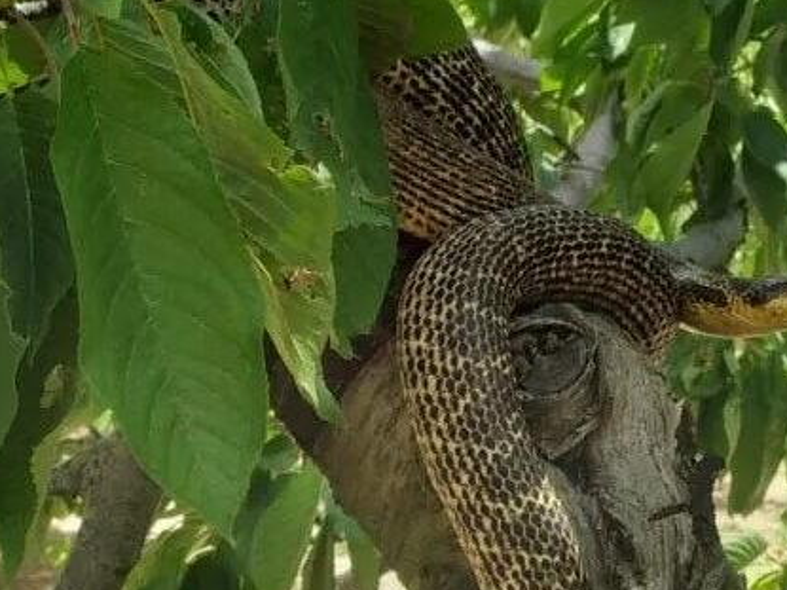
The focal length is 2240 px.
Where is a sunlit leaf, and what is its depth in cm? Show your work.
Location: (158, 276)
Edges: (101, 25), (222, 526)
Apparent span = √((222 - 101)² + (526 - 25)²) = 515 px
Physical span ≈ 13.0 cm
Depth = focal length × physical span / apparent span = 2240 × 13.0 / 515 = 56.5 cm
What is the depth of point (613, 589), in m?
0.799
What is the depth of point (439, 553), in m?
0.842
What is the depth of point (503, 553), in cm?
83.3
